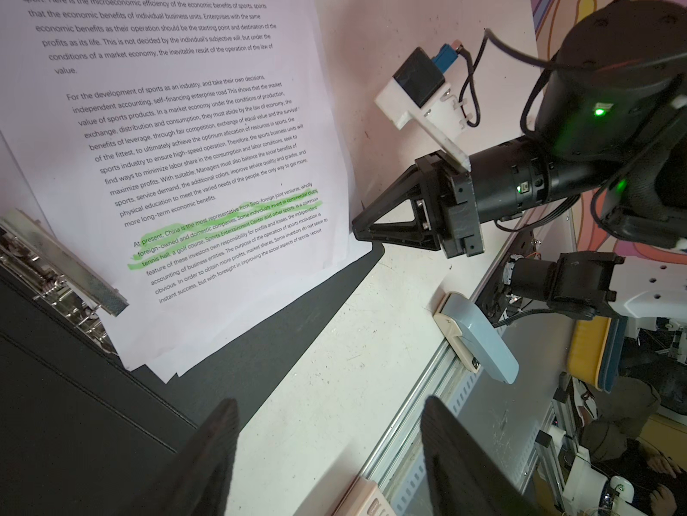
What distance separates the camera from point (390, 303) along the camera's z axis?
0.35 meters

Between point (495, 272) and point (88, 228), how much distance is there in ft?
1.74

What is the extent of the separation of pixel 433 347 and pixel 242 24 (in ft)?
1.33

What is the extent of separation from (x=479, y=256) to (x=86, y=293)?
0.48 m

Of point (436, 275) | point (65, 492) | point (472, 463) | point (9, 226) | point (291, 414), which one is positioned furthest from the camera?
point (436, 275)

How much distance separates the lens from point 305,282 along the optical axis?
268 millimetres

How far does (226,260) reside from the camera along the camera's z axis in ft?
0.72

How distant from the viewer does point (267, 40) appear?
21.9cm

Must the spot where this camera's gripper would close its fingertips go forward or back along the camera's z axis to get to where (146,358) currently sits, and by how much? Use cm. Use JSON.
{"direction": "forward", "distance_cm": 9.8}

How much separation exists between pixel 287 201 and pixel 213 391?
0.16 metres

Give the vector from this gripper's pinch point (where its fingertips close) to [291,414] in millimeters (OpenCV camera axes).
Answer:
(-44, 92, 184)

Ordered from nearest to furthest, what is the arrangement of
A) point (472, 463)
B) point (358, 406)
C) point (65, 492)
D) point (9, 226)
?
point (472, 463)
point (9, 226)
point (65, 492)
point (358, 406)

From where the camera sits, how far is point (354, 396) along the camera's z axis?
33.0 centimetres

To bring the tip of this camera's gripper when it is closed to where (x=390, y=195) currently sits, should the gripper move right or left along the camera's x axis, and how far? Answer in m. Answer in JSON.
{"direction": "right", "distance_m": 0.048}

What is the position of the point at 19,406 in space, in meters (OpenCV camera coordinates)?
(-0.187, 0.080, 0.155)

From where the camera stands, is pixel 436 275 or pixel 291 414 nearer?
pixel 291 414

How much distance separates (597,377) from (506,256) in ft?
1.59

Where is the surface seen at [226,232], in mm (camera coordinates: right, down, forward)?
(-91, -18, 217)

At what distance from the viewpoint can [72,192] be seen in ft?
0.52

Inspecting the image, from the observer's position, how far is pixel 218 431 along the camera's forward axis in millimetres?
77

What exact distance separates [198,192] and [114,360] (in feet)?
0.39

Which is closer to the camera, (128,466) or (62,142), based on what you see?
(62,142)

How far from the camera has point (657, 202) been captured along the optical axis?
208 mm

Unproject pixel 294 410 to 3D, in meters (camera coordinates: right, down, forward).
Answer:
(-0.048, 0.138, 0.280)

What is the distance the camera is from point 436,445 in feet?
0.28

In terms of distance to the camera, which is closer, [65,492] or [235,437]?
[235,437]

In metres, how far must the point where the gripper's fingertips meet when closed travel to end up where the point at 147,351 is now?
0.16
